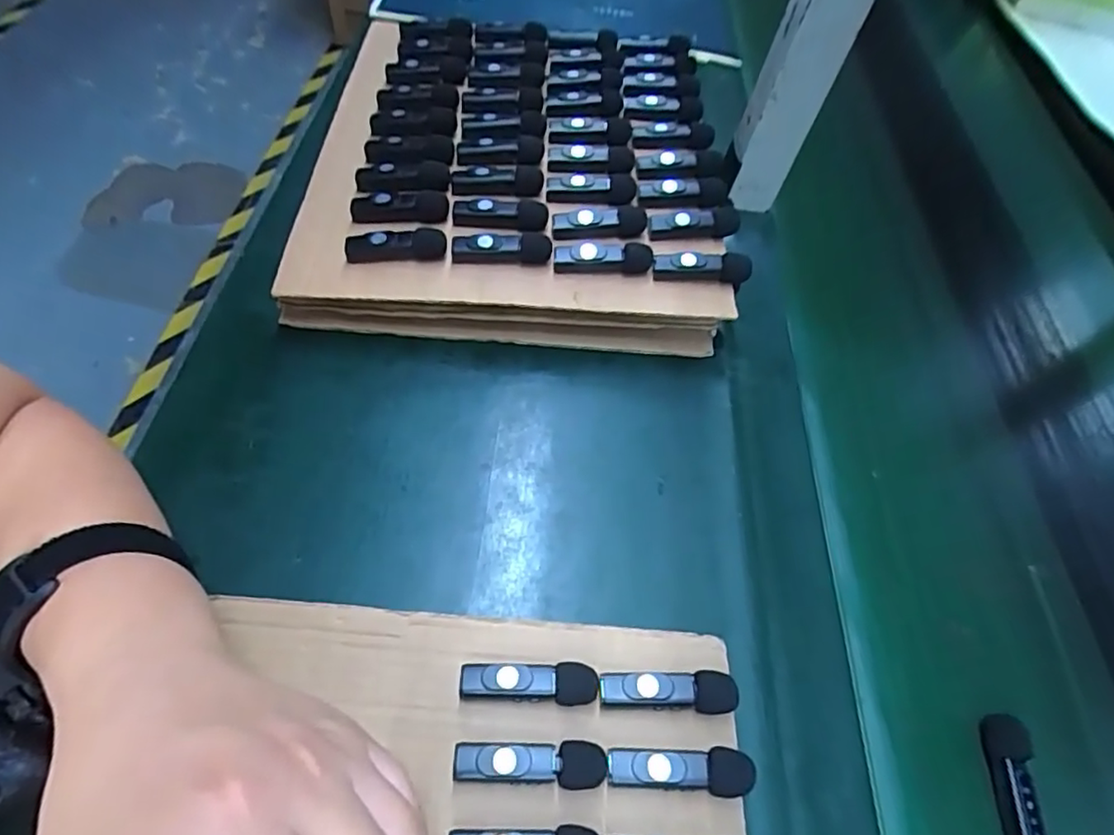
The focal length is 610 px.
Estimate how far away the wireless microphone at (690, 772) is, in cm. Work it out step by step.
Edge pixels: (607, 760), (755, 775)
Real size parallel to the image plane ≈ 6.7 cm
Size in pixels = sqrt((755 - 607)^2 + (775 - 760)^2) = 149 px
Distance from the camera = focal length * real size / size in pixels = 610 * 6.7 / 149 = 27.4 cm
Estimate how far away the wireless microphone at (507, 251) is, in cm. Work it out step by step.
Edge pixels: (451, 249), (551, 248)
Real size parallel to the image plane ≈ 6.6 cm
Size in pixels = sqrt((551 - 451)^2 + (249 - 248)^2) = 100 px
Distance from the camera = focal length * real size / size in pixels = 610 * 6.6 / 100 = 40.3 cm
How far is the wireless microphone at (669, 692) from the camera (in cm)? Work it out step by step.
Edge pixels: (599, 692), (738, 693)
Real size parallel to the image plane ≈ 6.7 cm
Size in pixels = sqrt((738 - 599)^2 + (693 - 692)^2) = 139 px
Distance from the camera = focal length * real size / size in pixels = 610 * 6.7 / 139 = 29.4 cm
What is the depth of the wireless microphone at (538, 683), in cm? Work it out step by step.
Edge pixels: (460, 683), (599, 683)
Real size parallel to the image plane ≈ 6.7 cm
Size in pixels = 599 - 460 = 139 px
Distance from the camera = focal length * real size / size in pixels = 610 * 6.7 / 139 = 29.4 cm
